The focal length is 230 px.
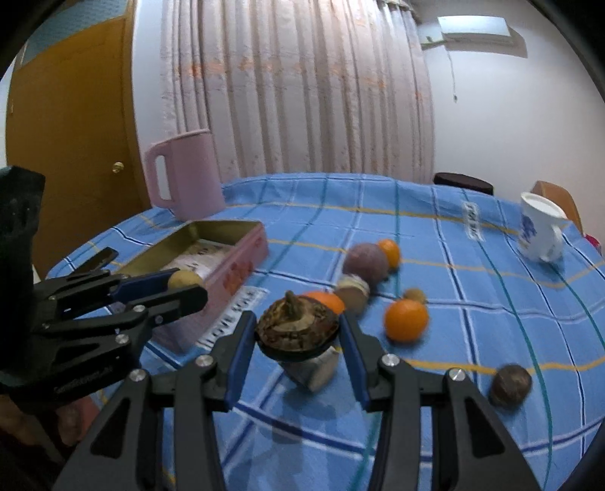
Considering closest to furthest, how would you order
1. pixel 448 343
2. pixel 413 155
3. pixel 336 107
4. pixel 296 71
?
pixel 448 343, pixel 296 71, pixel 336 107, pixel 413 155

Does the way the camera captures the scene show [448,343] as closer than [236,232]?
Yes

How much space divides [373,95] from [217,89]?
1189mm

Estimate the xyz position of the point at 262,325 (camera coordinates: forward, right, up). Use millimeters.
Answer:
(112, -17, -33)

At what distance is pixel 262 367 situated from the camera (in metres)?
0.167

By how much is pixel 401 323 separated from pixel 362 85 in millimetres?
1805

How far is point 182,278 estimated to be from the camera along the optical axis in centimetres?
14.7

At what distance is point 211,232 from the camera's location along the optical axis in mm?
364

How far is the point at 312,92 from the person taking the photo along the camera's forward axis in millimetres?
1171

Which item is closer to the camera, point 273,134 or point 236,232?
point 236,232

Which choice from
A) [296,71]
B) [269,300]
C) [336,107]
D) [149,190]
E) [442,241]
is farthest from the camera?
[336,107]

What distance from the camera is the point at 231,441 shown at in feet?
0.366

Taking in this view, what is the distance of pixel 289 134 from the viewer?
1256 millimetres

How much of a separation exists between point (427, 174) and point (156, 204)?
2.511 metres

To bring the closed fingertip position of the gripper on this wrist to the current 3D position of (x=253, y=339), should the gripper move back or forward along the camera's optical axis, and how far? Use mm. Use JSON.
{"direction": "back", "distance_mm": 21}

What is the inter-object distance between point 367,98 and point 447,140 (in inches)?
47.45

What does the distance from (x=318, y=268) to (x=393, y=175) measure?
1.950 m

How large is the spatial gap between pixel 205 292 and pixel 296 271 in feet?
0.508

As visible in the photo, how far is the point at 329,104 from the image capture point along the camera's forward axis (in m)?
1.245

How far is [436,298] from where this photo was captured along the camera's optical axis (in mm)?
209

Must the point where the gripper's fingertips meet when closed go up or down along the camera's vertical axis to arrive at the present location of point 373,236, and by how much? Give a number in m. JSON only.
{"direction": "up", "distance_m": 0.071}

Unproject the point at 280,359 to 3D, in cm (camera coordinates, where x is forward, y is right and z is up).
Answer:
(10.5, -0.7, -4.9)

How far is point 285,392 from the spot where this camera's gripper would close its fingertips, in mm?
62

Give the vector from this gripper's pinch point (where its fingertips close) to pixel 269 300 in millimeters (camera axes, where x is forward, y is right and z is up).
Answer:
(112, -28, -7)

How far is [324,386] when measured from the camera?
5.84 inches

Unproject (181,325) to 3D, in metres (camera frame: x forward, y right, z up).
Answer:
(0.178, -0.099, -0.057)
